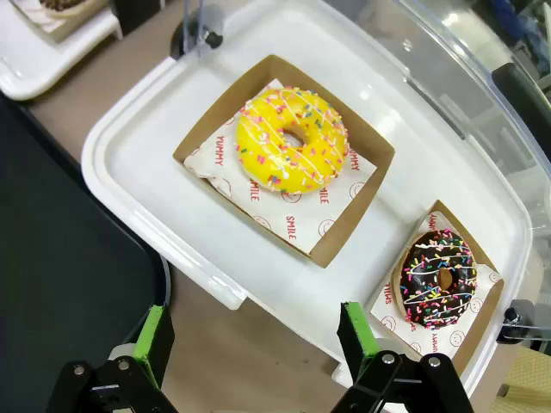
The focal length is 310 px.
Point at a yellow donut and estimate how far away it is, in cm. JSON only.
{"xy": [281, 167], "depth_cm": 22.7}
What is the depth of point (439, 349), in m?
0.263
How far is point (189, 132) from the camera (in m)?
0.223
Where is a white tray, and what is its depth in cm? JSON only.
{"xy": [205, 237], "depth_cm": 23.7}
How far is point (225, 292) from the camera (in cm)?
21.7
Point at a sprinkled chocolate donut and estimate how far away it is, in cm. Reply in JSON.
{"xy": [435, 305], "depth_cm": 23.7}
